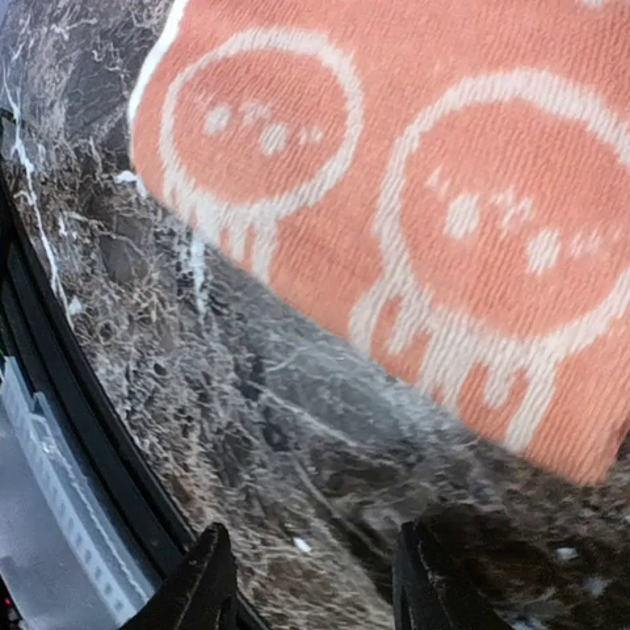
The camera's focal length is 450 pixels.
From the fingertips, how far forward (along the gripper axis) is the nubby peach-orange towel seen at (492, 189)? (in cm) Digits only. 1.6
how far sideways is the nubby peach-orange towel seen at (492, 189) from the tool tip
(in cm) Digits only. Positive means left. -3.2
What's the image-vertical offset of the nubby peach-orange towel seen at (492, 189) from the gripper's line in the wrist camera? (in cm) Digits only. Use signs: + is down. -7.6
